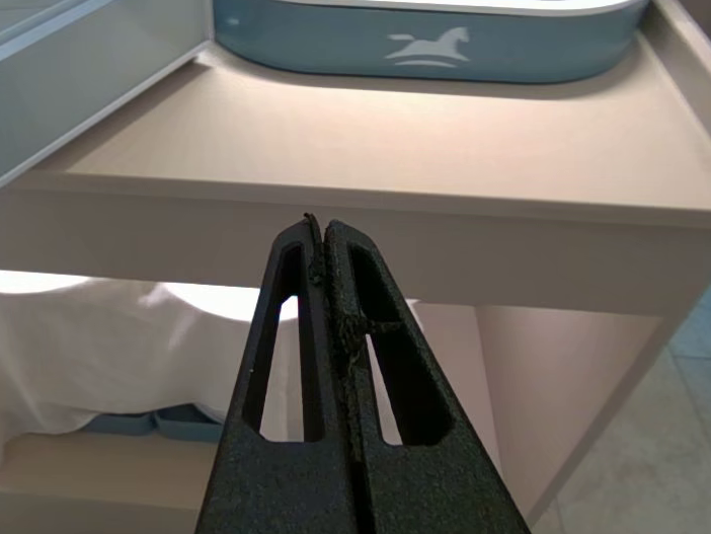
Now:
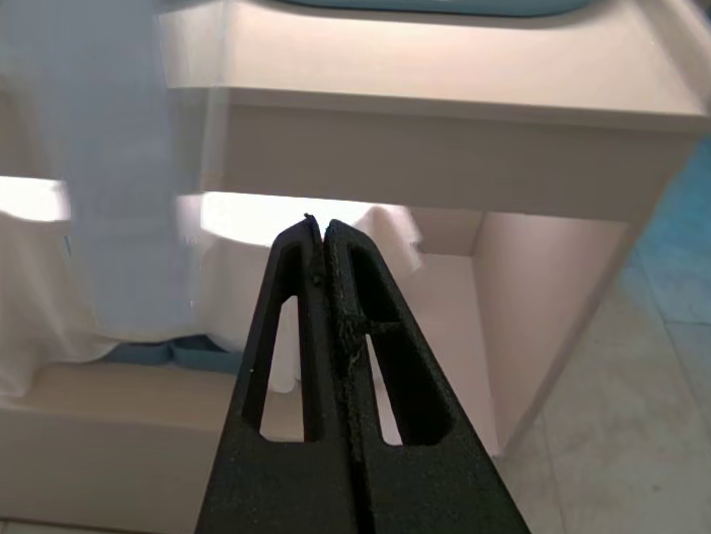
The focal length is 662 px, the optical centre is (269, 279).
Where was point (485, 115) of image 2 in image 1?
[503, 211]
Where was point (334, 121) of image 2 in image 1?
[327, 216]
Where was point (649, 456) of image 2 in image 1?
[662, 505]
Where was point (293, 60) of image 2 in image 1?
[279, 143]
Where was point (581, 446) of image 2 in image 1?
[591, 495]
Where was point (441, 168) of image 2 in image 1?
[450, 264]
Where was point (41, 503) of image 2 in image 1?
out of view
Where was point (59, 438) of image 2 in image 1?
[34, 515]
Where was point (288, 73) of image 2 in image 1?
[273, 161]
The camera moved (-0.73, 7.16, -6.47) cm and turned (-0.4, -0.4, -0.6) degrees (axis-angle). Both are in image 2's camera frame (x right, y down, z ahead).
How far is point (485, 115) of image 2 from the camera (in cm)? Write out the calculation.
In image 1: (503, 211)
Lens distortion: small
Corrected for the turn = (503, 211) rotated by (0.4, 0.4, 0.6) degrees = (509, 209)
Disparity in y = 209 - 115 = 94 px
Pixels from centre = 209 - 279 = -70 px
Depth = (focal length · move down - pixels from centre · move ahead) / disparity = (662 · 7.16 - (-70) · (-6.47)) / 94 = (4739.92 - 452.9) / 94 = 4287.02 / 94 = 45.6 cm
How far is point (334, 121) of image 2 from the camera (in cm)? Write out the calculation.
In image 1: (327, 216)
Lens distortion: small
Corrected for the turn = (327, 216) rotated by (0.4, 0.4, 0.6) degrees = (332, 212)
Disparity in y = 212 - 121 = 91 px
Pixels from centre = 212 - 279 = -67 px
Depth = (focal length · move down - pixels from centre · move ahead) / disparity = (662 · 7.16 - (-67) · (-6.47)) / 91 = (4739.92 - 433.49) / 91 = 4306.43 / 91 = 47.3 cm
